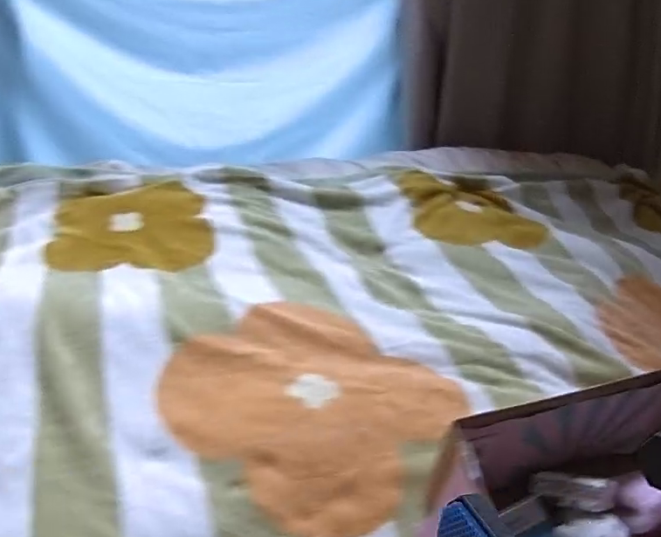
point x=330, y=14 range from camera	114.4 cm
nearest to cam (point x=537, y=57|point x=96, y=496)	point x=96, y=496
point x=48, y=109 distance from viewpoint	104.7 cm
